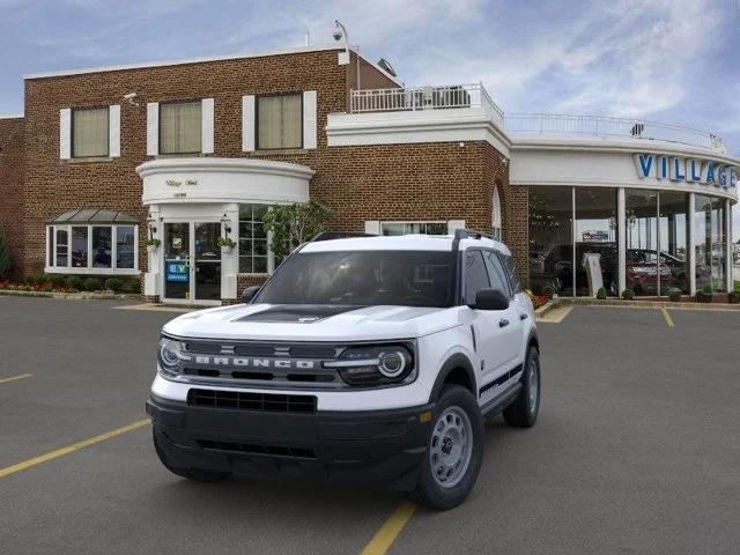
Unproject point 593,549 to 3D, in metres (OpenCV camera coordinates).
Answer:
(1.22, 1.49, 4.09)

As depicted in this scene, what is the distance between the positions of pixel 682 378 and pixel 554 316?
29.1 feet

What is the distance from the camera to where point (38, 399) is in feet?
27.3

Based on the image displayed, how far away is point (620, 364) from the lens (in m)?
10.9

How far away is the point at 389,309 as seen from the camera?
5027mm

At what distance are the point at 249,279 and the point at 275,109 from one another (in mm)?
5816

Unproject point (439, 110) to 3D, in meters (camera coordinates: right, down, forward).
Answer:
(1.92, -4.59, 20.58)

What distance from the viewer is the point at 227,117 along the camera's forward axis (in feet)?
77.3

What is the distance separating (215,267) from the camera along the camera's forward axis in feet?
68.4

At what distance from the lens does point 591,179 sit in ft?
79.3

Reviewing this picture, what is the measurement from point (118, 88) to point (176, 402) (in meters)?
22.7

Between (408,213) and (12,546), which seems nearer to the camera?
(12,546)

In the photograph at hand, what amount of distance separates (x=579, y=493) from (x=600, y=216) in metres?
20.7

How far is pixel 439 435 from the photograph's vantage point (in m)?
4.64

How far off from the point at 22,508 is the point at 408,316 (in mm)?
2759

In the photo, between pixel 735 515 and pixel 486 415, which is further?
pixel 486 415

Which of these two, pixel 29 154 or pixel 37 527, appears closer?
pixel 37 527

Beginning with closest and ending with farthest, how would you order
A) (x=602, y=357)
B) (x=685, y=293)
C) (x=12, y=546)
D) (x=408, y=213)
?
(x=12, y=546) → (x=602, y=357) → (x=408, y=213) → (x=685, y=293)

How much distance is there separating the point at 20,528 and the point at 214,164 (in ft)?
54.1

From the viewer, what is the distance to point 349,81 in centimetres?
2239

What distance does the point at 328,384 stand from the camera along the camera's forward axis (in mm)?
4262

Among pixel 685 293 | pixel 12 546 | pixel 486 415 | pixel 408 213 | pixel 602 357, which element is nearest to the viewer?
pixel 12 546

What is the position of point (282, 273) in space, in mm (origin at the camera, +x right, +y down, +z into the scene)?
(-711, -33, 6102)
